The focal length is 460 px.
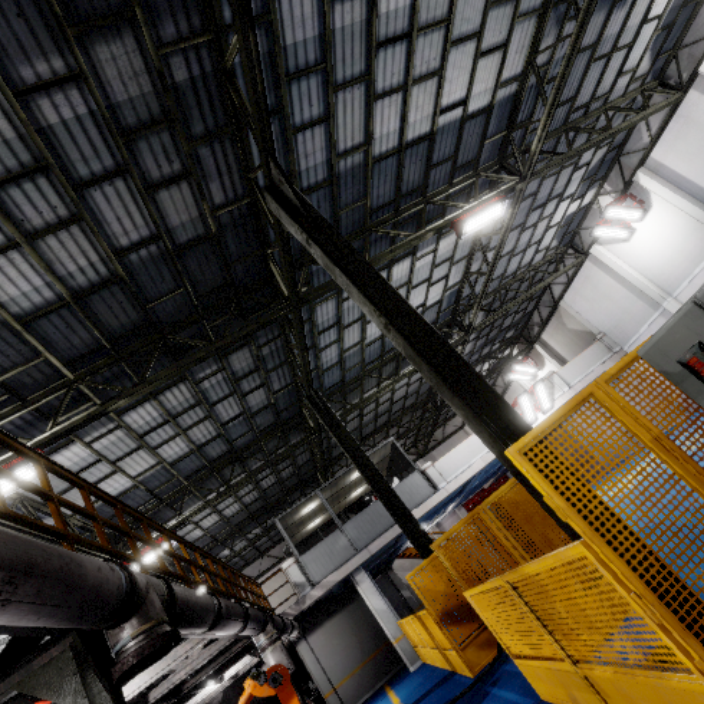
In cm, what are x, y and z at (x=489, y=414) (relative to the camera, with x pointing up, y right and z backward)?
(-75, 164, -545)

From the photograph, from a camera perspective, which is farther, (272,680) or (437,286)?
(437,286)

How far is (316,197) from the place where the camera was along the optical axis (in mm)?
10201

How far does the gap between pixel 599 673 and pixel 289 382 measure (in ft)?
40.6

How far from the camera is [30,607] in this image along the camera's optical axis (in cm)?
281

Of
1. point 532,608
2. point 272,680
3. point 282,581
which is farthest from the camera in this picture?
point 282,581

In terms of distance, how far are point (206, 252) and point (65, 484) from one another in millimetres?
7587

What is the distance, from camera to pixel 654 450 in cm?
339

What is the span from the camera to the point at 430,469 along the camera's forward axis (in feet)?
63.5

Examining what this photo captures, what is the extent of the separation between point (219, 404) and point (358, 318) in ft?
16.9

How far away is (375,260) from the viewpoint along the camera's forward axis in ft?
37.1

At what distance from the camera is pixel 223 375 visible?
1284 cm

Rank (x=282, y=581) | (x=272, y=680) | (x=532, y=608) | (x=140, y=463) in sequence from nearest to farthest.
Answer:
(x=532, y=608), (x=272, y=680), (x=140, y=463), (x=282, y=581)

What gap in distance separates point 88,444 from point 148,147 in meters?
7.58

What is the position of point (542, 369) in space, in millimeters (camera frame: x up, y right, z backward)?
(-1152, 12061, -28888)

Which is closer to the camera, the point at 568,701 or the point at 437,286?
the point at 568,701

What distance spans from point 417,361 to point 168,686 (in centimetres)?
834

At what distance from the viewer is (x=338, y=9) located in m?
7.56

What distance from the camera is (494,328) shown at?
973 inches

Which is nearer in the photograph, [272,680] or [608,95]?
[272,680]

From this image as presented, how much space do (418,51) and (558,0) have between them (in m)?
4.06

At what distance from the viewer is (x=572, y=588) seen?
140 inches

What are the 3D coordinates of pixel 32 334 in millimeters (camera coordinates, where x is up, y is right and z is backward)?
(318, -5766, -8389)
